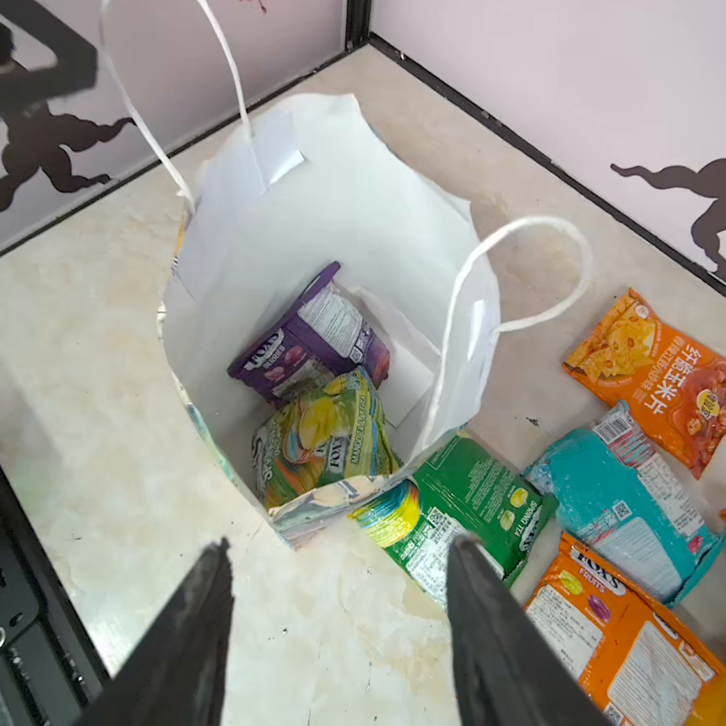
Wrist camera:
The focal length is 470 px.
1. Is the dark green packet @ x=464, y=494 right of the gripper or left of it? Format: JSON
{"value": "right"}
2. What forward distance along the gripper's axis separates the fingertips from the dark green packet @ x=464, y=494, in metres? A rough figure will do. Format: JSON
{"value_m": 0.23}
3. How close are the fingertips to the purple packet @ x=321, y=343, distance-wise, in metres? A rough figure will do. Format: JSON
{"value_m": 0.33}
